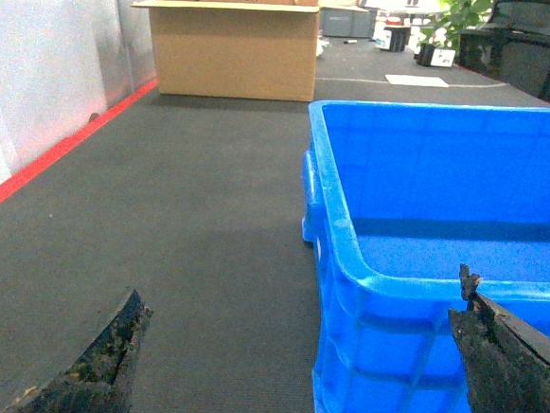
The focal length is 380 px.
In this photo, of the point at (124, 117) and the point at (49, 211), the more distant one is the point at (124, 117).
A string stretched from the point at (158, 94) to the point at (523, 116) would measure 101.2 cm.
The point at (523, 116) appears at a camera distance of 46.3 cm.
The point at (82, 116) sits 93.8 cm from the camera.
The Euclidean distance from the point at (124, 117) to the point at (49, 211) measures 46.1 cm.
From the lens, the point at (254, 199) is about 61.9 cm away.
